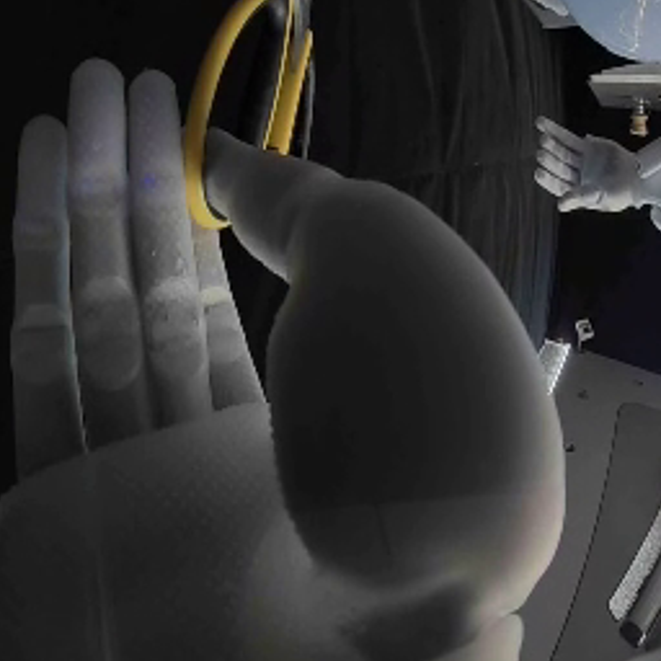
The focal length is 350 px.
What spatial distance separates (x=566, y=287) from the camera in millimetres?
2704

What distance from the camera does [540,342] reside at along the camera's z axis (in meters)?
2.752

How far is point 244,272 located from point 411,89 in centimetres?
58.8

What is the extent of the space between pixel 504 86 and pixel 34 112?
62.84 inches

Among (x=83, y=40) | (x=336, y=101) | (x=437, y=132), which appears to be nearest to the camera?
(x=83, y=40)

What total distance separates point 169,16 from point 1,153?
300 millimetres

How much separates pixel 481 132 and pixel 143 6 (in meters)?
1.161

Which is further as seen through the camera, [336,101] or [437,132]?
[437,132]

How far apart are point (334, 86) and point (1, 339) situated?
0.699 meters

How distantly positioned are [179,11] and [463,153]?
0.963 m

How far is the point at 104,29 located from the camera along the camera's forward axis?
0.338 m

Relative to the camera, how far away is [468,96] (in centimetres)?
102.5

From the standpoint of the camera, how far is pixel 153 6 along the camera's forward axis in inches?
14.57

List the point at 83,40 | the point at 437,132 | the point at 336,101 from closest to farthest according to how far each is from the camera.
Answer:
the point at 83,40, the point at 336,101, the point at 437,132

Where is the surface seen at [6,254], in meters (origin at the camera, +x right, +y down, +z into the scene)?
(-0.443, -0.063, 0.338)

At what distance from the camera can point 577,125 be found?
226.0 cm

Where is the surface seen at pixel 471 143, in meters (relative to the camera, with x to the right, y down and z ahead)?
(0.507, -0.498, 1.095)

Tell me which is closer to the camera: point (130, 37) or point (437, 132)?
point (130, 37)

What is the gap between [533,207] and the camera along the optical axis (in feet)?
6.029

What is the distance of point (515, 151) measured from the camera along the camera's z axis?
144.2 centimetres

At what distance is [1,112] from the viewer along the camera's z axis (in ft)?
0.918

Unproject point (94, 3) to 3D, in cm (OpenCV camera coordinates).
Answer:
(-32.4, -35.7, 31.4)
